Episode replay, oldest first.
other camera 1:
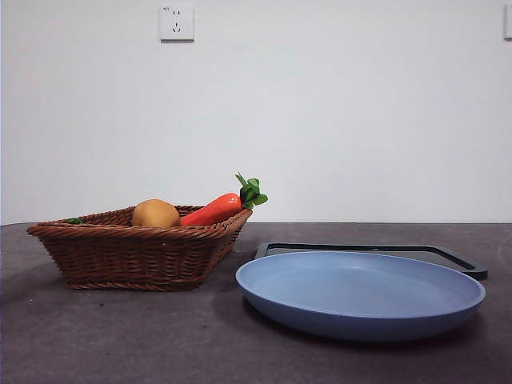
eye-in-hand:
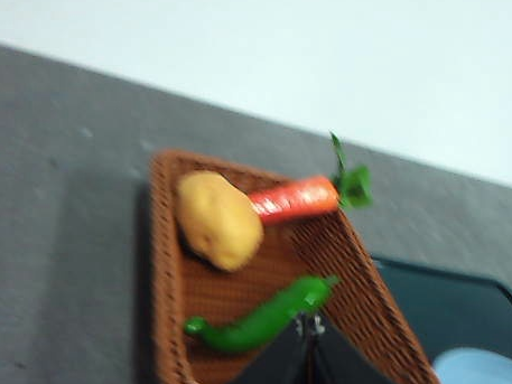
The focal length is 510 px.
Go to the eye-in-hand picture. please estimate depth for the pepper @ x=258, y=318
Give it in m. 0.373 meters
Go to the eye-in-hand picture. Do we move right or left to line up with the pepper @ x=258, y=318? Left
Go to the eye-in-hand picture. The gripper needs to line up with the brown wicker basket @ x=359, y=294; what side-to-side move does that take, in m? 0.042 meters right
